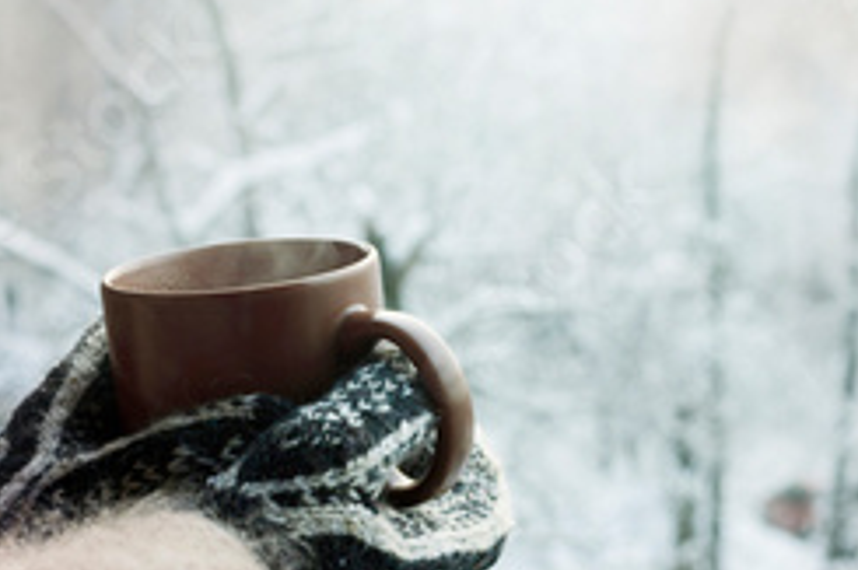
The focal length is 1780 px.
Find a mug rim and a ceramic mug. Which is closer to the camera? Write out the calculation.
Mug rim: at (232, 246), depth: about 60.4 cm
Ceramic mug: at (271, 337), depth: about 54.4 cm
Depths: 54.4 < 60.4
Closer to the camera: ceramic mug
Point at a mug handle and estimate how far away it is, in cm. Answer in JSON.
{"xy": [432, 382], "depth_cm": 53.4}
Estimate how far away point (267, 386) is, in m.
0.549
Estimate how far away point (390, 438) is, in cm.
51.9
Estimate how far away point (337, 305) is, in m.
0.553
